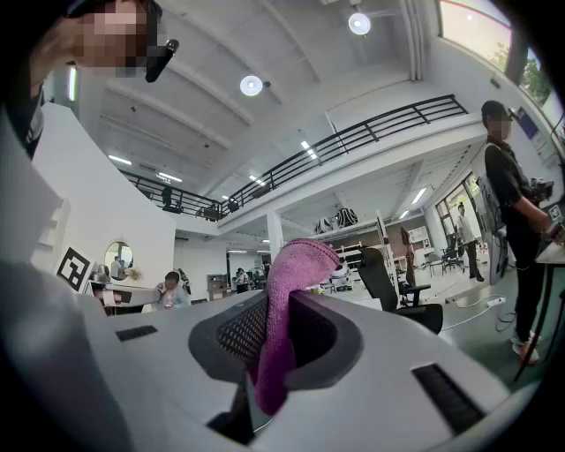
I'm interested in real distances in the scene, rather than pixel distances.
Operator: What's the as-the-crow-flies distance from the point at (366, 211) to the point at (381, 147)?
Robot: 2.85 meters
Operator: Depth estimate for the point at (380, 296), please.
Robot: 0.89 meters
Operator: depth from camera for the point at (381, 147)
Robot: 1.72 meters
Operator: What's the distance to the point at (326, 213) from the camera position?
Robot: 4.16 meters
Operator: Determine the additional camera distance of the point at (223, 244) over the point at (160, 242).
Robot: 3.93 meters
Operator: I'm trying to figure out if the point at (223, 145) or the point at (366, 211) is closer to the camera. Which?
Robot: the point at (366, 211)
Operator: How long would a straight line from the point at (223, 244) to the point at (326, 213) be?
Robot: 4.52 meters
